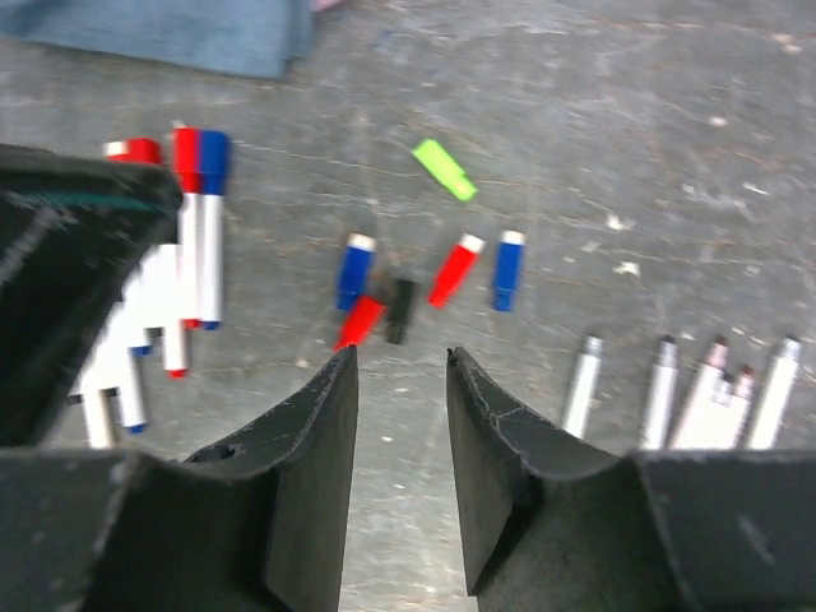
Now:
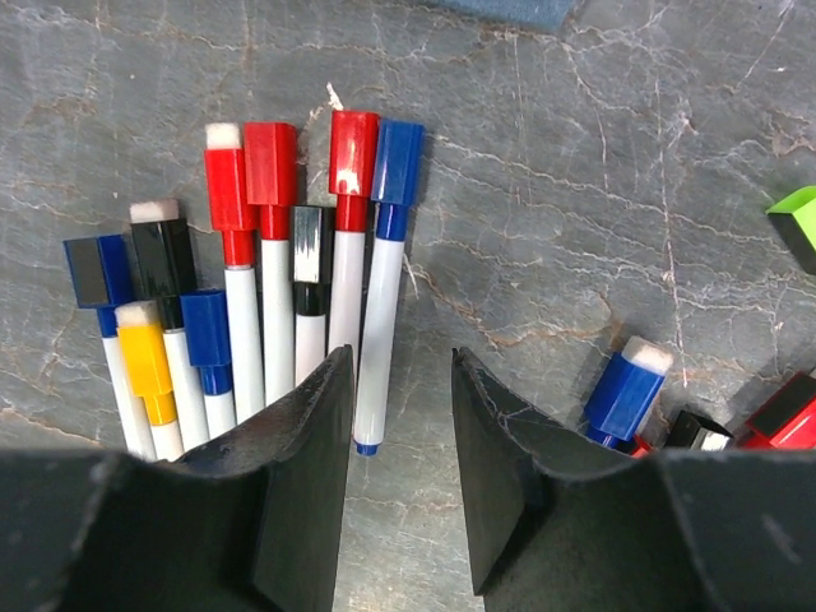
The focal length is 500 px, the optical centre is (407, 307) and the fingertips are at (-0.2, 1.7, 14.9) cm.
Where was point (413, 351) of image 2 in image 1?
[236, 264]
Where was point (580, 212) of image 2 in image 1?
[318, 172]
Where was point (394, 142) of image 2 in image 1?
[207, 141]
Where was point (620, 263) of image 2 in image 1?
[345, 197]
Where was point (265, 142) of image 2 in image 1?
[140, 148]
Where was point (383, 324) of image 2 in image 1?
[212, 244]
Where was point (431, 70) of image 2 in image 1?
[230, 108]
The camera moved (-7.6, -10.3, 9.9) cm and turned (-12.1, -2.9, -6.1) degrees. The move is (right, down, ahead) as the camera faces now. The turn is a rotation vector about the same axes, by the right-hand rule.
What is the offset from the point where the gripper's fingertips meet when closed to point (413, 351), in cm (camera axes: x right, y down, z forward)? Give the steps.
Same point in image 1: (236, 264)
Lens distortion: small
With the camera's turn undone = (236, 264) rotated by (12.1, 2.9, 6.1) degrees = (268, 138)
Shift in y = 138 - 351 = -213 px
Pixels from centre = 138 - 307 = -169 px
Depth = (focal length * move down - pixels from centre * move ahead) / shift = (500 * (-10.3) - (-169) * 9.9) / (-213) = (-5150 - (-1673.1)) / (-213) = -3476.9 / (-213) = 16.3 cm
Right of the camera = (x - centre x) * depth / focal length = (413 - 407) * 16.3 / 500 = 0.2 cm
Down from the camera = (y - centre y) * depth / focal length = (351 - 307) * 16.3 / 500 = 1.4 cm
From the fingertips = (right, down, depth) - fingertips = (0.2, 1.4, 16.3) - (-0.2, 1.7, 14.9) = (0.4, -0.3, 1.4) cm
Between the fingers? maybe
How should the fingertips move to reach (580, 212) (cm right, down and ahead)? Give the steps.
Same point in image 1: (318, 172)
Lens distortion: small
With the camera's turn undone = (318, 172) rotated by (12.1, 2.9, 6.1) degrees = (359, 43)
Shift in x = 359 - 580 = -221 px
Pixels from centre = 359 - 407 = -48 px
Depth = (focal length * move right - pixels from centre * move ahead) / shift = (500 * (-7.6) - (-48) * 9.9) / (-221) = (-3800 - (-475.2)) / (-221) = -3324.8 / (-221) = 15.0 cm
Right of the camera = (x - centre x) * depth / focal length = (580 - 407) * 15.0 / 500 = 5.2 cm
Down from the camera = (y - centre y) * depth / focal length = (212 - 307) * 15.0 / 500 = -2.9 cm
From the fingertips = (right, down, depth) - fingertips = (5.2, -2.9, 15.0) - (-0.2, 1.7, 14.9) = (5.4, -4.6, 0.1) cm
Between the fingers? no
